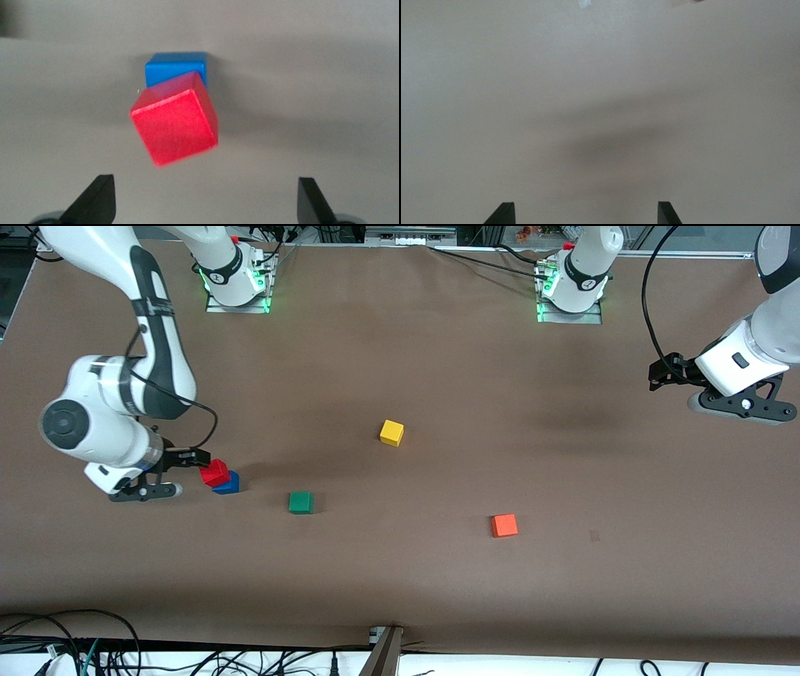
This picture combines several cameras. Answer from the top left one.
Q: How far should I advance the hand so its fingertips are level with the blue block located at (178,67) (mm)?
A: 103 millimetres
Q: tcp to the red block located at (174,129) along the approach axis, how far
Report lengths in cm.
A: 6.0 centimetres
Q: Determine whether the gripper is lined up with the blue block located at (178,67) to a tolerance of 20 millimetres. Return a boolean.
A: false
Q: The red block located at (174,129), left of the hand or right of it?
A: left
